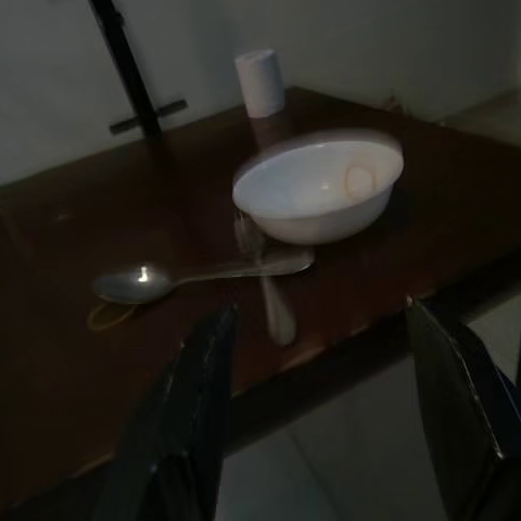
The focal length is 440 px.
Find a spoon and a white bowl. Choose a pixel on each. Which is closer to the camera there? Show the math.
Spoon: pixel (143, 282), depth ≈ 36.7 cm
White bowl: pixel (317, 190), depth ≈ 40.8 cm
Comparison: 36.7 < 40.8
Closer to the camera: spoon
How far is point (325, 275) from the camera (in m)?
0.328
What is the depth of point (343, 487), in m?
0.870
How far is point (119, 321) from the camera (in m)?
0.335
